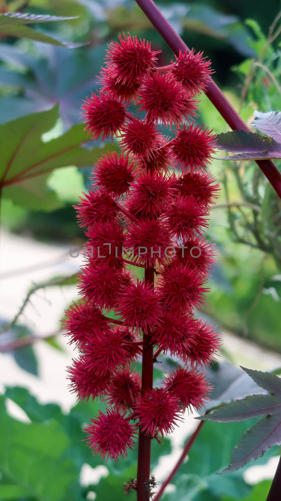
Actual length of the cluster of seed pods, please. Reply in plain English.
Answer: The object referred to as the cluster of seed pods is roughly 22.0 cm long.
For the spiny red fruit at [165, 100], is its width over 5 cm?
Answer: no
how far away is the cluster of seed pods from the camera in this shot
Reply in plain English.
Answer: The cluster of seed pods lies at roughly 36.5 cm from the camera.
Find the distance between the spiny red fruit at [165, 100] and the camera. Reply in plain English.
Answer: Measured from the camera, the spiny red fruit at [165, 100] is 36.4 cm away.
